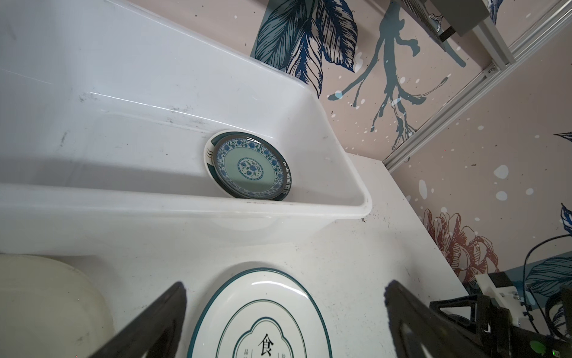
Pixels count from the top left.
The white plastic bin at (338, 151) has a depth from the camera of 34.9 centimeters.
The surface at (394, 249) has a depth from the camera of 50.6 centimeters.
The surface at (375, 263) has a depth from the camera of 44.6 centimeters.
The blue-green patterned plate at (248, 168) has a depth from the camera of 40.2 centimeters.
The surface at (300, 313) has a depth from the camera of 29.7 centimeters.
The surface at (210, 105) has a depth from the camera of 41.3 centimeters.
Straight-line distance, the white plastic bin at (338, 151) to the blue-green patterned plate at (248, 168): 17.4 centimeters.
